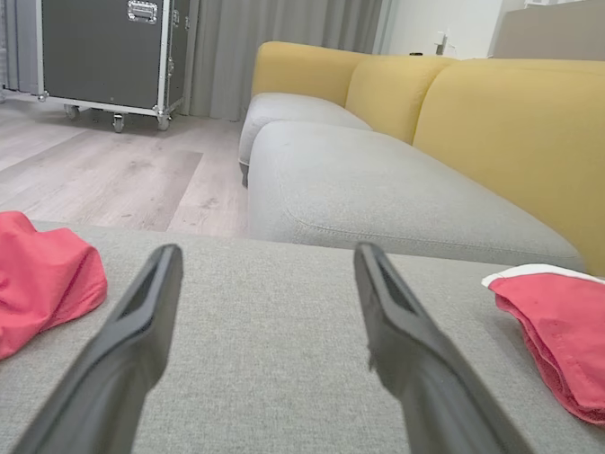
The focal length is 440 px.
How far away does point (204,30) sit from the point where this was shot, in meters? 3.447
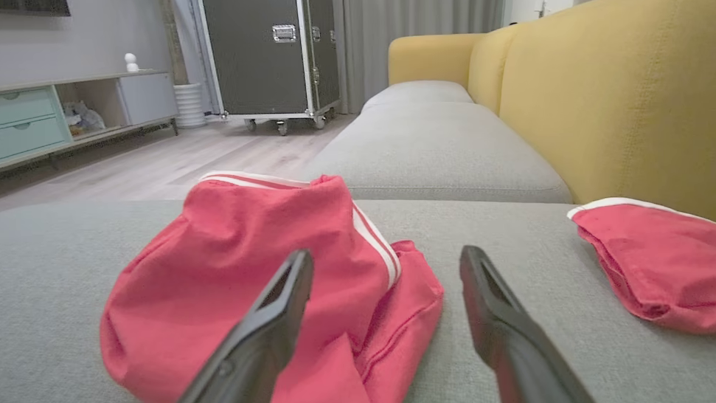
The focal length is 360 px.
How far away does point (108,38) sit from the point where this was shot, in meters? 2.889
